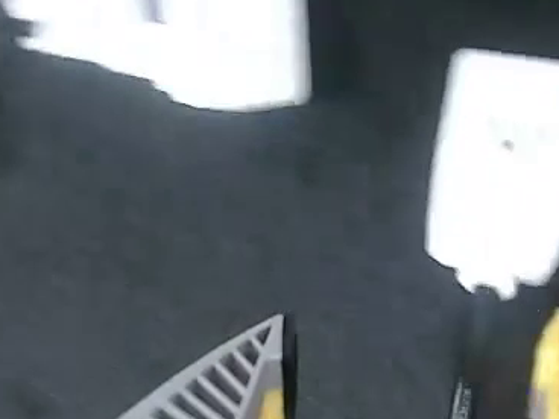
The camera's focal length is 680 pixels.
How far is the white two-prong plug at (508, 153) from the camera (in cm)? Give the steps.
True span ≈ 5.7 cm
Edge pixels: (491, 289), (521, 55)
Apparent span = √((521 - 491)² + (289 - 55)²) = 236 px
Depth = focal length × true span / apparent span = 680 × 5.7 / 236 = 16.4 cm
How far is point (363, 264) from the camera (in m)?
0.182
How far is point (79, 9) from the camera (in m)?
0.162
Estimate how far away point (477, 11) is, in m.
0.167
